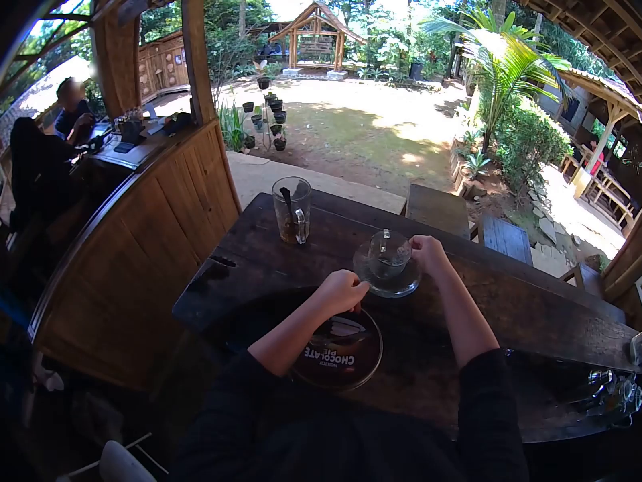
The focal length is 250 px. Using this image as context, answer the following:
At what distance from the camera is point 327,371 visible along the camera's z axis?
0.428 meters

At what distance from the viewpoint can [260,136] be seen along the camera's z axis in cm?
334.5

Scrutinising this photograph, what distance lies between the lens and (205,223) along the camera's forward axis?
130.3cm

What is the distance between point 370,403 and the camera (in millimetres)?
429

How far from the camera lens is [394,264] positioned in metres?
0.464

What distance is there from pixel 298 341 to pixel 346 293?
107 millimetres

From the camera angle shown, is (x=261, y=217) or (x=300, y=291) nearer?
(x=300, y=291)

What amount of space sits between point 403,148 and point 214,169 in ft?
10.611

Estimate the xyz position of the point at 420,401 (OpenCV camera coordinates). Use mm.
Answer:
(216, 361, 435)

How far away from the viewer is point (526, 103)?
1.971m

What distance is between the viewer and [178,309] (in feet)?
1.389

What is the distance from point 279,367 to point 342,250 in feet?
0.909

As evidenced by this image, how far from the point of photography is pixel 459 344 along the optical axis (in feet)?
1.097

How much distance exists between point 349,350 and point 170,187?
1048mm

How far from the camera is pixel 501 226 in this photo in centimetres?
98.5

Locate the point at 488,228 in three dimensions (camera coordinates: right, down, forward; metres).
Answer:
(0.782, -0.066, 0.967)

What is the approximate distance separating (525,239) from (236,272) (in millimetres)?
1275

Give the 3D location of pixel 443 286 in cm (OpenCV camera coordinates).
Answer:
(21.2, 8.0, 38.8)

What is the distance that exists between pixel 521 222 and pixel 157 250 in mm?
3311
